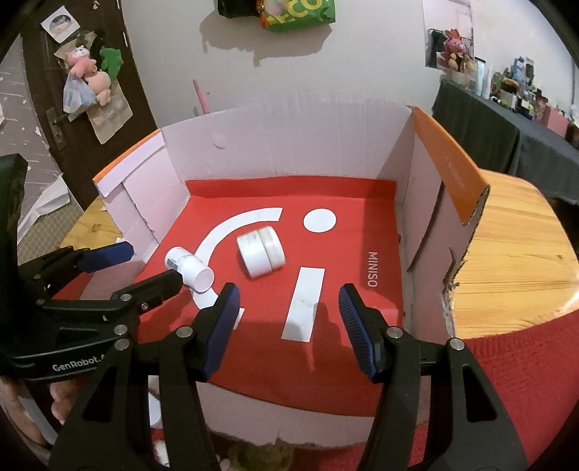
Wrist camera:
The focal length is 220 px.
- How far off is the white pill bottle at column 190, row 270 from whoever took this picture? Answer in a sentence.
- The white pill bottle at column 190, row 270 has a depth from the camera of 16.9 cm.
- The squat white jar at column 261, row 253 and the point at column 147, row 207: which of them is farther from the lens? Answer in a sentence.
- Of the squat white jar at column 261, row 253 and the point at column 147, row 207, the one farther from the camera is the point at column 147, row 207.
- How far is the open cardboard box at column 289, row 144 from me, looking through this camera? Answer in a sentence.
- From the look of it, the open cardboard box at column 289, row 144 is 21.1 cm from the camera.
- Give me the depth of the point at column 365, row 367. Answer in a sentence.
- The point at column 365, row 367 appears at a camera distance of 6.9 cm.
